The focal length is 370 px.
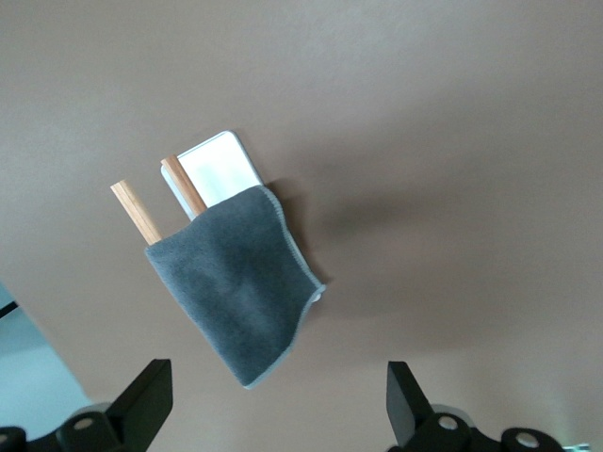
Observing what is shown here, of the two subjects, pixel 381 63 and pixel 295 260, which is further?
pixel 295 260

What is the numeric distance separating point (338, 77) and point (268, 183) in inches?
5.62

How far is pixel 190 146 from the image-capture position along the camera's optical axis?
0.436 metres

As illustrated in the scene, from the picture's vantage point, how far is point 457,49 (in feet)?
1.145

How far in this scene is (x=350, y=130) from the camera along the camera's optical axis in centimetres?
39.7

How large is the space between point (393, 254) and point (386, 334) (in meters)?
0.124

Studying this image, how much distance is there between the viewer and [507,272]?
1.421ft

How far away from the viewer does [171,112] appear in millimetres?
423

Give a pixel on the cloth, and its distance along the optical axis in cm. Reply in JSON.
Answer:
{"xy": [236, 282], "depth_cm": 36.5}

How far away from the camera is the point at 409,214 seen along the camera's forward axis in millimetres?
424

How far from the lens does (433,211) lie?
1.370 ft

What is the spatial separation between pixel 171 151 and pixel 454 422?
0.424 meters

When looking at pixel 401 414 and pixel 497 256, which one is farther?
pixel 497 256

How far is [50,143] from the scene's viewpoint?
46.6cm

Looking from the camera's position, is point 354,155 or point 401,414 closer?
point 401,414

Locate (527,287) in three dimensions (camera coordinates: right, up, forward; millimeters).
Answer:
(269, -70, 437)

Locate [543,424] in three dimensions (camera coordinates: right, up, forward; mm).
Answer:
(340, -277, 517)

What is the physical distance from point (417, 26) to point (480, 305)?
1.083ft
